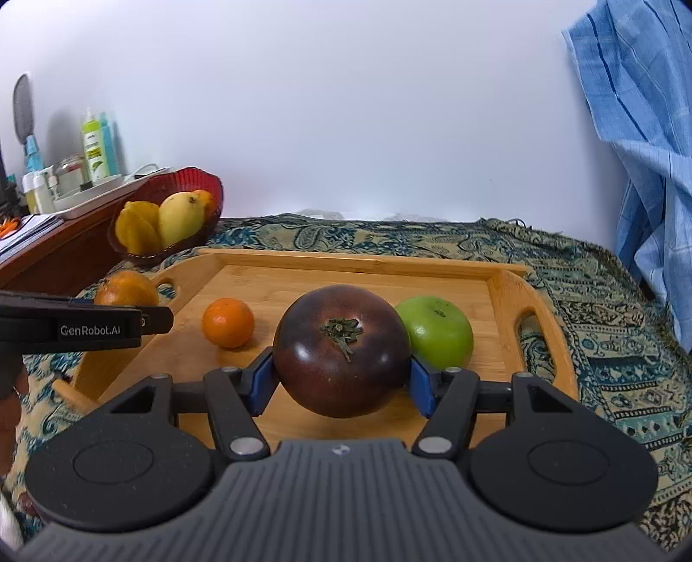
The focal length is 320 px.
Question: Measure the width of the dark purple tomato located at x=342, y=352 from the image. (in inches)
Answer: It measures about 2.2 inches.

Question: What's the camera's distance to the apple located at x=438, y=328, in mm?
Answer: Estimated at 176 millimetres.

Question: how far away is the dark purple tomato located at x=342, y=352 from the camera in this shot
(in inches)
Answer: The dark purple tomato located at x=342, y=352 sits about 4.5 inches away.

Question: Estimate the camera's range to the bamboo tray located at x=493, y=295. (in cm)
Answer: 27.9 centimetres from the camera.

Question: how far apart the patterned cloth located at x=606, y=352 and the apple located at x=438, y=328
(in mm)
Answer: Straight line: 185 millimetres.

